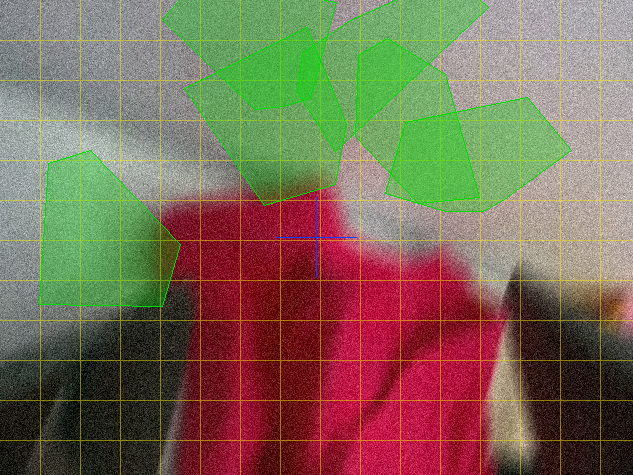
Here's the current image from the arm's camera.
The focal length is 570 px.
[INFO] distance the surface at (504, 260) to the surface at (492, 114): 22.9 cm
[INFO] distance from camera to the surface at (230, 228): 18.2 cm
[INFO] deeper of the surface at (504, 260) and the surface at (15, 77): The surface at (504, 260)
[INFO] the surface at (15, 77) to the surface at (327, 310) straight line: 11.0 cm
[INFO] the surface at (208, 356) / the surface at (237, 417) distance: 1.9 cm
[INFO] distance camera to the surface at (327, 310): 18.9 cm
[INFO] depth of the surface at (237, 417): 16.6 cm
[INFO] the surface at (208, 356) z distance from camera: 16.7 cm
